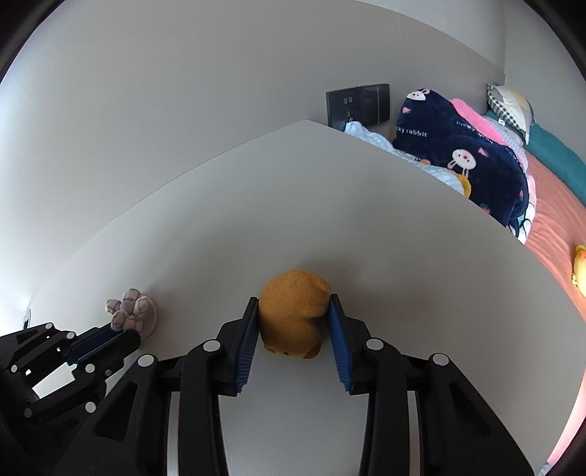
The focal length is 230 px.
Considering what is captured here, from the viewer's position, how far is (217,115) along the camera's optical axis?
9.26 inches

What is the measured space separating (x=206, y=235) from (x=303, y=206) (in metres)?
0.086

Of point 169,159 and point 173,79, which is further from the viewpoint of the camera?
point 169,159

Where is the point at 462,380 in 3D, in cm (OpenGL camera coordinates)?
(5.8, -4.6, -5.0)

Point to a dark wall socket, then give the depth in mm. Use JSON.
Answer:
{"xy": [357, 103], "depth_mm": 335}

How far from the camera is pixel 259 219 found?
0.183 meters

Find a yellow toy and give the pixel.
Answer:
[579,271]

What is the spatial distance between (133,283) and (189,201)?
104 millimetres

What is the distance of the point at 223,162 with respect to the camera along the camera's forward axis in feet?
0.847

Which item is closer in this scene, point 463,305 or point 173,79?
point 463,305

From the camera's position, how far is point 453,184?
223 millimetres

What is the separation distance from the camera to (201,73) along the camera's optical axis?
18.6cm

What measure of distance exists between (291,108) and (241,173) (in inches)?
5.75

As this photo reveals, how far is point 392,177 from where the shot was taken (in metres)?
0.198

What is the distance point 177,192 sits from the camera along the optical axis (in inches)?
9.18

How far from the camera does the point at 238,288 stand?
0.146m

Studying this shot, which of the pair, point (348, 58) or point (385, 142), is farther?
point (385, 142)

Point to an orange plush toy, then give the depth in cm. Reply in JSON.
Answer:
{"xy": [293, 313], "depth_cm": 10.2}

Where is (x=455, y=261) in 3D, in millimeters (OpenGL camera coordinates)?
(118, -11, -133)

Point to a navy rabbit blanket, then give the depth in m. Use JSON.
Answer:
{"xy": [462, 157], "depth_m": 0.270}

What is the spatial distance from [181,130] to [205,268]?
182mm
